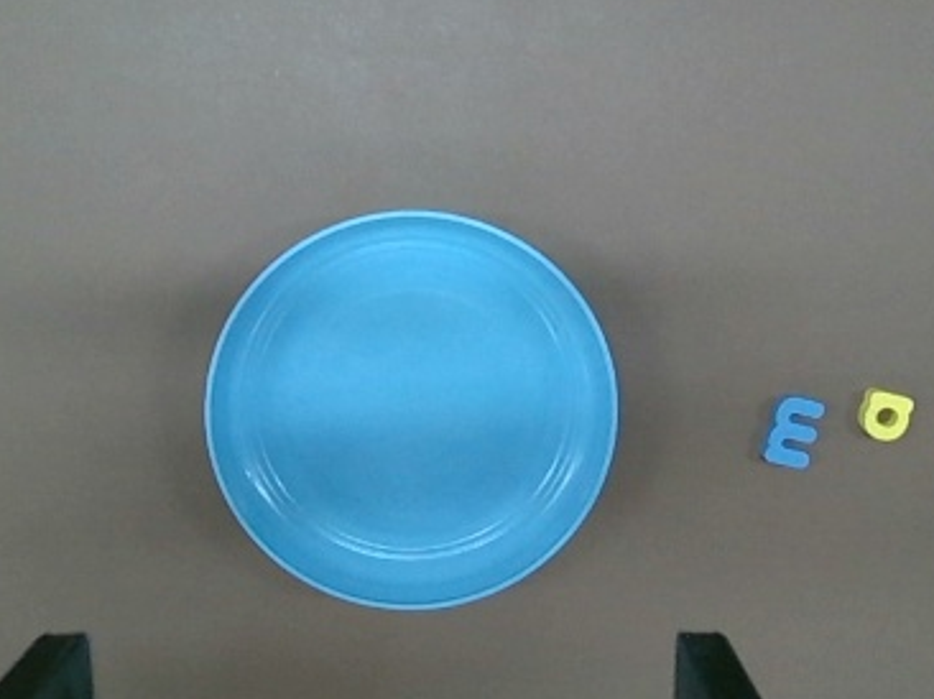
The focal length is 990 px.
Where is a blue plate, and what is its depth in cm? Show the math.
Position in the image: (409, 409)
Opposite edges: (207, 410), (616, 410)
Size in pixels = 616 - 207 = 409 px
True size ≈ 19.7 cm
Distance = focal length × true size / size in pixels = 990 × 19.7 / 409 = 47.7 cm
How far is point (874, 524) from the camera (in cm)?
52.6
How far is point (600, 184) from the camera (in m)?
0.489
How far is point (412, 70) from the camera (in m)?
0.475
